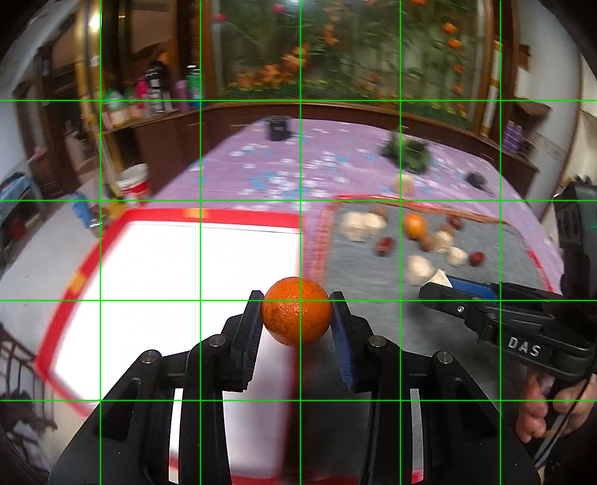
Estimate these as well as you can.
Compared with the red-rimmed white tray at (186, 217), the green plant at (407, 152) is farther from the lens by 15.9 centimetres.
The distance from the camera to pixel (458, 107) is 103.7 centimetres.
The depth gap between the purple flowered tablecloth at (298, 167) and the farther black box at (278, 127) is 10.0 centimetres.
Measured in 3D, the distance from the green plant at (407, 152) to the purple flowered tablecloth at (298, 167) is 24.6 centimetres.
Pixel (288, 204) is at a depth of 34.4 centimetres.
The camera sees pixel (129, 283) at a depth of 21.1 centimetres.
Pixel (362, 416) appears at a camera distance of 13.1 centimetres.
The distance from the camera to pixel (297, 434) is 12.1 centimetres.
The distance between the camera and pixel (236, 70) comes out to 115.4 centimetres.
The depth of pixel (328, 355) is 17.2 centimetres.
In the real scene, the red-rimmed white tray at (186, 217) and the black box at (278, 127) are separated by 38.4 centimetres, point to point.
